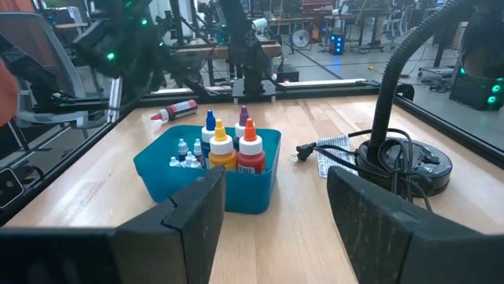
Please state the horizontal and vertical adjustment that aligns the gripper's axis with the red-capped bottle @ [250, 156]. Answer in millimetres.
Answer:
14 millimetres left / 64 millimetres down
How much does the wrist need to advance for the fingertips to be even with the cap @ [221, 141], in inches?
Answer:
around 7.2 inches
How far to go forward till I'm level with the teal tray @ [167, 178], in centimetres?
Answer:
around 17.9 centimetres
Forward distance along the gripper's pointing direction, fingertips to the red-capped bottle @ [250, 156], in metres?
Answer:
around 0.177 metres
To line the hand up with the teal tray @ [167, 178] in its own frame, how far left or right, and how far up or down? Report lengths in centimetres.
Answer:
11.5 centimetres left / 9.4 centimetres down
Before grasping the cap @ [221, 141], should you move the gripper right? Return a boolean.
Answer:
false
